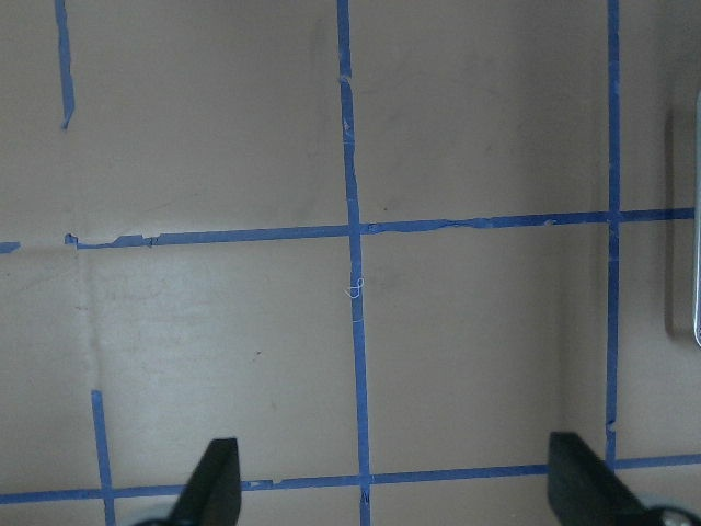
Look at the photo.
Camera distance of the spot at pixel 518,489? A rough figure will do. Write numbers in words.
Nineteen inches.
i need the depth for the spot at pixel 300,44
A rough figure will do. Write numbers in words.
Seventeen inches.
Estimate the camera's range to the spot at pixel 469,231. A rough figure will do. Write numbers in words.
Eighteen inches.
